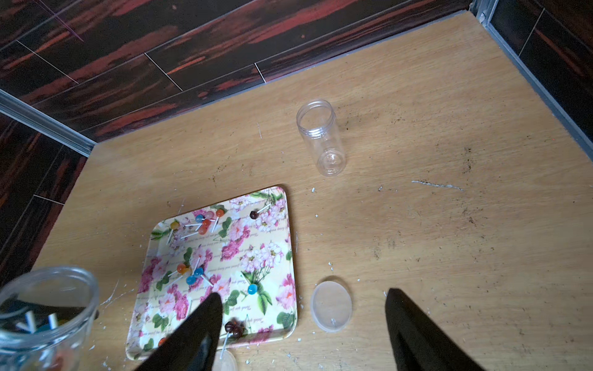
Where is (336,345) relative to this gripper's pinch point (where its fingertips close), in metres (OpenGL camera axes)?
(0.044, -0.136, -0.162)

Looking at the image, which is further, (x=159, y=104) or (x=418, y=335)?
(x=159, y=104)

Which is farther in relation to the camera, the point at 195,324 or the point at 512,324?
the point at 512,324

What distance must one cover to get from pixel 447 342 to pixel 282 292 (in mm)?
266

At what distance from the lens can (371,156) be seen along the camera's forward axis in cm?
35.3

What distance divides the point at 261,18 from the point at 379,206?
16.93 inches

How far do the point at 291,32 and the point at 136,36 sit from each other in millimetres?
339

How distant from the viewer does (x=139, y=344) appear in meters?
0.34

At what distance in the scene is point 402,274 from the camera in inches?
10.50

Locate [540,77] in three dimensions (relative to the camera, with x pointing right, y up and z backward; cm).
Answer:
(40.4, 16.7, -34.7)

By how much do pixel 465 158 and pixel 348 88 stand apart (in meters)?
0.25

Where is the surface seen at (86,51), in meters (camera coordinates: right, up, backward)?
(-0.491, 0.282, -0.475)

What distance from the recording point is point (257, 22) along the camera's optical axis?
44.5 cm

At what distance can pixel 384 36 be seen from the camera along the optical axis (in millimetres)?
479

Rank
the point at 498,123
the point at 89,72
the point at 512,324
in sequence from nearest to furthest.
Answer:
the point at 512,324 < the point at 498,123 < the point at 89,72

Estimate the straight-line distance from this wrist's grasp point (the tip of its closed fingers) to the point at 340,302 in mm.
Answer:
209

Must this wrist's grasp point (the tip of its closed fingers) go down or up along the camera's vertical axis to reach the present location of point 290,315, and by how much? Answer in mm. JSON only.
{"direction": "down", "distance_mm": 118}

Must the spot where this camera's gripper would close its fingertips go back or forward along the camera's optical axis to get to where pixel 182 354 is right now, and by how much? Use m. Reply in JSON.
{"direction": "back", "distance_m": 0.025}

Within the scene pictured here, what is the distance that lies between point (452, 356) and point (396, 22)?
0.57 m

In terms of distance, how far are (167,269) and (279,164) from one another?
278 millimetres

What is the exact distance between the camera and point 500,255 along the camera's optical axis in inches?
9.63

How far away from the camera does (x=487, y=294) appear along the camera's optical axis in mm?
234

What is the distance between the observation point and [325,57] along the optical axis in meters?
0.51

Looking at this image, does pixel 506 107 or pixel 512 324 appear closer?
pixel 512 324

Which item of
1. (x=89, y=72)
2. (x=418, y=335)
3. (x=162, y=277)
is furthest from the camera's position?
(x=89, y=72)

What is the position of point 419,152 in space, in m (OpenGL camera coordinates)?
(0.189, 0.047, -0.330)

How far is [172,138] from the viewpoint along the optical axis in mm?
570
